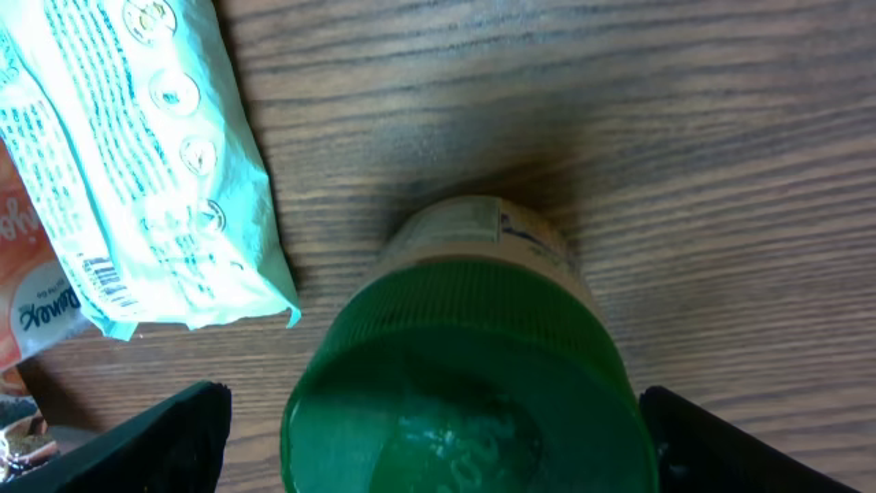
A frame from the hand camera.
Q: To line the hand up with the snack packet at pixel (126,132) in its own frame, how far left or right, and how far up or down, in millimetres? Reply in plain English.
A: To line the gripper up with the snack packet at pixel (126,132) in its own frame, it should move 87 mm left and 48 mm up.
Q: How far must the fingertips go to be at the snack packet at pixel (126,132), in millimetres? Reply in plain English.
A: The Euclidean distance from the gripper fingertips to the snack packet at pixel (126,132) is 114 mm.
